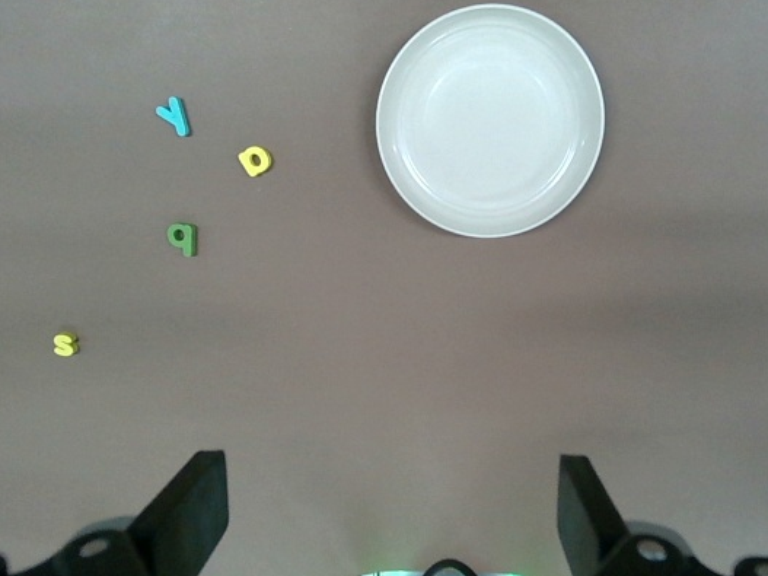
For the beige plate located at (490, 121), the width is 198mm.
